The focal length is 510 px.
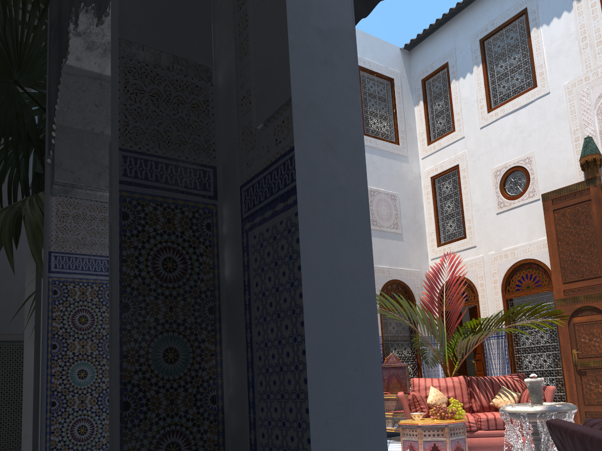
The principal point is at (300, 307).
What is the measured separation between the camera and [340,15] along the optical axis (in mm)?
916

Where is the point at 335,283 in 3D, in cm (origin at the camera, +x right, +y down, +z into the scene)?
(5, -4, 82)

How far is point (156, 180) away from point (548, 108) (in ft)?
18.1

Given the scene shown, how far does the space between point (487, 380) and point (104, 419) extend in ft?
12.6

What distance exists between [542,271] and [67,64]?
497 cm

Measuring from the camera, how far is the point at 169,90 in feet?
4.53

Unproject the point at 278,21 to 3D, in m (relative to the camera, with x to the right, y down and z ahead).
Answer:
(-0.05, -0.64, 1.15)

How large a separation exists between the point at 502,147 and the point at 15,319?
6.32 meters

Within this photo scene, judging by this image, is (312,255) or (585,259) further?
(585,259)

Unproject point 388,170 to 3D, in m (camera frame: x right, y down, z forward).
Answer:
(1.15, -1.78, 6.72)

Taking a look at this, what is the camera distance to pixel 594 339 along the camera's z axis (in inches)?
196

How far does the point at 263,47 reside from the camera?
3.97ft

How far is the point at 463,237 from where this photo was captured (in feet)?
21.1

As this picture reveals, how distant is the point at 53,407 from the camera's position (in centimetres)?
208

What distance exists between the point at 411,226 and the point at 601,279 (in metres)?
2.47

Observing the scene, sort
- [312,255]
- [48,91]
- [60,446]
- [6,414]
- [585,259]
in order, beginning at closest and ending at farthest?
[312,255] → [60,446] → [48,91] → [585,259] → [6,414]

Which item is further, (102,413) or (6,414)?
(6,414)

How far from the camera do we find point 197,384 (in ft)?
4.27

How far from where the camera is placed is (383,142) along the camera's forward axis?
6737 mm

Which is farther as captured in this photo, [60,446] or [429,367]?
[429,367]

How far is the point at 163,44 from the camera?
139 centimetres

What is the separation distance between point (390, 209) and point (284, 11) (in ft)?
18.5

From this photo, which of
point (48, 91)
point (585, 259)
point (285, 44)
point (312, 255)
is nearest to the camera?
point (312, 255)
